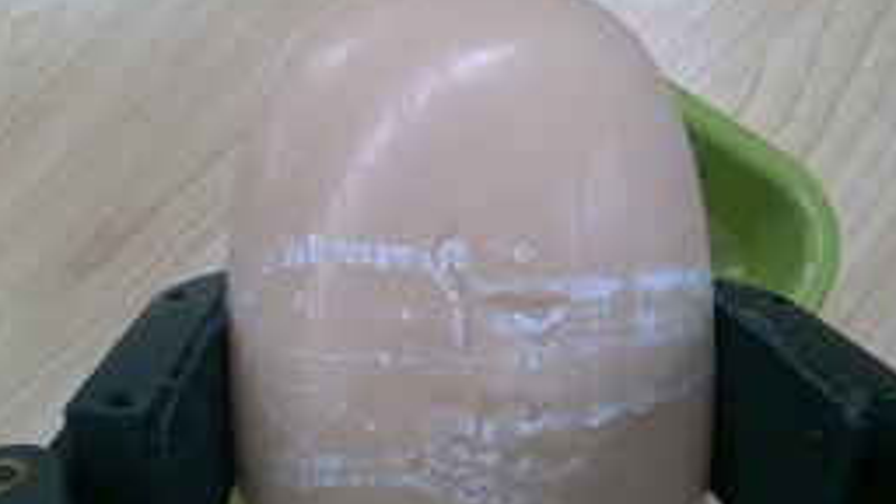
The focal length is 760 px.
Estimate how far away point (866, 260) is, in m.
0.174
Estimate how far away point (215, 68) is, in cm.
19.7
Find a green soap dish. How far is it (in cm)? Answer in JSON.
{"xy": [771, 222], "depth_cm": 14.7}
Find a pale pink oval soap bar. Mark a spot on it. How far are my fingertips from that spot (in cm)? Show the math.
Where the fingertips would meet: pixel (456, 332), depth: about 11.2 cm
Pale pink oval soap bar: pixel (474, 285), depth: about 7.3 cm
Forward = object depth - fingertip depth = 7.3 - 11.2 = -3.9 cm
Right of the fingertips: about -0.2 cm
Down from the fingertips: about -0.5 cm
Distance = sqrt(forward^2 + right^2 + down^2) = sqrt((-3.9)^2 + (-0.2)^2 + (-0.5)^2) = 3.9 cm
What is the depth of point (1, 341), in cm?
18.7
